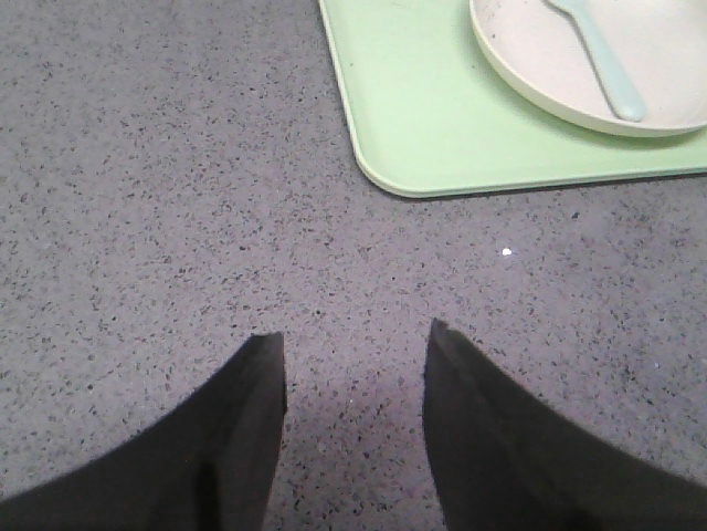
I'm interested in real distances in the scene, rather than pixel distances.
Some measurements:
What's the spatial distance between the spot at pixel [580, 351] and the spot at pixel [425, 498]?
Roughly 4.2 inches.
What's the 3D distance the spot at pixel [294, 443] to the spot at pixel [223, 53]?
The distance is about 9.8 inches.
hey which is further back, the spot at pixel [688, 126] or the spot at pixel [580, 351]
the spot at pixel [688, 126]
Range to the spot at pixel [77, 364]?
Roughly 9.5 inches.
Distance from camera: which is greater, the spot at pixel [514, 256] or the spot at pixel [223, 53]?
That's the spot at pixel [223, 53].
